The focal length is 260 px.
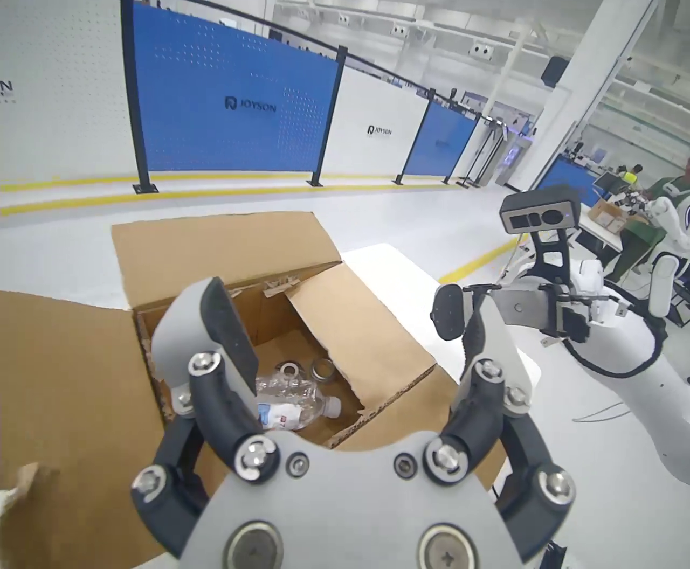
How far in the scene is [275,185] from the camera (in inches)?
90.60

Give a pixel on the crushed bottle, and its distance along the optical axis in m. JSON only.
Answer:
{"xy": [294, 401], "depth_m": 0.376}

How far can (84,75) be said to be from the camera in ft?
3.929

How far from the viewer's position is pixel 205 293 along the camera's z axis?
0.097 m

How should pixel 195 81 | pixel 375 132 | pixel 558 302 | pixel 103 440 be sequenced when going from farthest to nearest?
pixel 375 132 → pixel 195 81 → pixel 558 302 → pixel 103 440

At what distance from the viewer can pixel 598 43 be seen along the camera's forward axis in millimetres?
3171

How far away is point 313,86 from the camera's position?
1954 mm

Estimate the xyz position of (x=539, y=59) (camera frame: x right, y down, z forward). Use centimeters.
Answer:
(340.7, -409.7, 425.6)

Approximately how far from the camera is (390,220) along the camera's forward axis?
8.717 feet

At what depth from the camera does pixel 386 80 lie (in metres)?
2.346

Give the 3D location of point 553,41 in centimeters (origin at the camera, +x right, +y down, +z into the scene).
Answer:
(361.2, -436.0, 407.8)

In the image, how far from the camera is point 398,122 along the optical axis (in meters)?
2.720

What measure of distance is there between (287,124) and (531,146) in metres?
4.428

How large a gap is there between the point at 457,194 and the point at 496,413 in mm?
4522

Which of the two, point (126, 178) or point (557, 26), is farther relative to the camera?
point (557, 26)

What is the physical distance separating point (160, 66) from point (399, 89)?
1.990m

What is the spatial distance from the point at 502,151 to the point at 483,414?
5.374 m

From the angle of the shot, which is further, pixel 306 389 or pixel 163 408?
pixel 306 389
